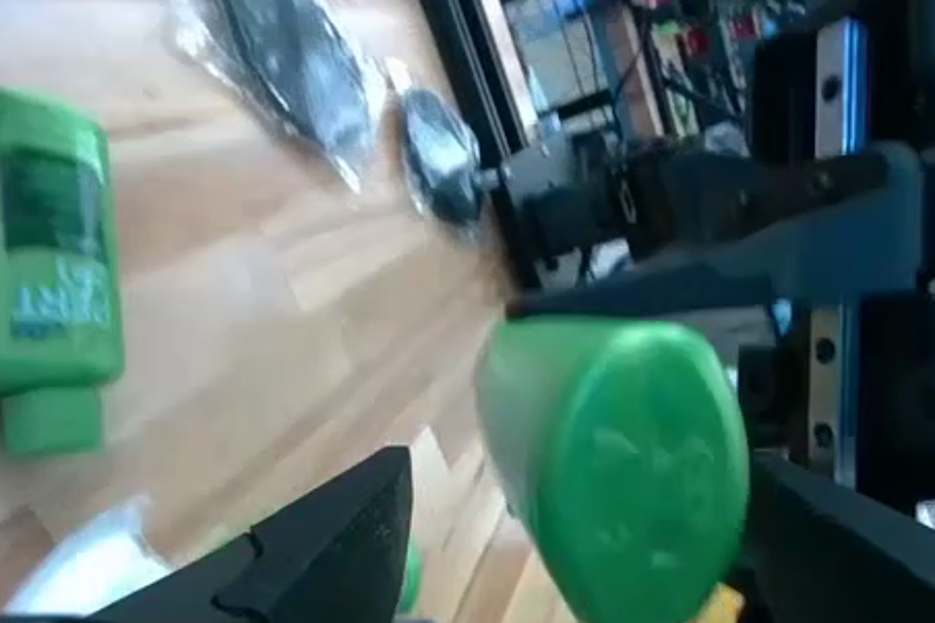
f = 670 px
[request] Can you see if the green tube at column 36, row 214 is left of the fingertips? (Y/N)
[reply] Y
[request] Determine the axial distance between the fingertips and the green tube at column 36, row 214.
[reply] around 8.5 centimeters
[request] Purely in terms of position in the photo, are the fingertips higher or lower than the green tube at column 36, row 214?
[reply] lower
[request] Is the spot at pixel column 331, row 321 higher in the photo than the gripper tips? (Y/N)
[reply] Y
